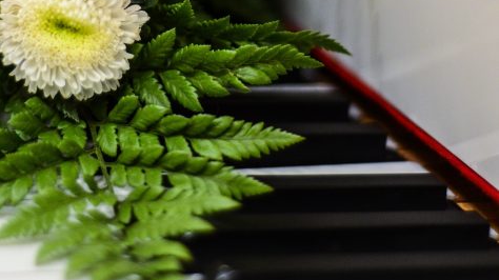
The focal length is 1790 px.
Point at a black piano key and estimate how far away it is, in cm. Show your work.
Location: (339, 234)
Edges: (191, 240), (488, 227)
Span in pixels = sqrt((488 - 191)^2 + (240 - 227)^2) = 297 px
Real span: about 7.8 cm
Depth = focal length * real span / span in pixels = 1790 * 7.8 / 297 = 47.0 cm
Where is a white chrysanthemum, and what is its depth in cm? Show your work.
Location: (66, 28)
Edges: (0, 0), (128, 57)
Span in pixels = sqrt((128 - 0)^2 + (57 - 0)^2) = 140 px
Real span: about 3.9 cm
Depth = focal length * real span / span in pixels = 1790 * 3.9 / 140 = 49.9 cm
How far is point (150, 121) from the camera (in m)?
0.48
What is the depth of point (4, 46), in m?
0.49
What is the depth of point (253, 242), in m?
0.46
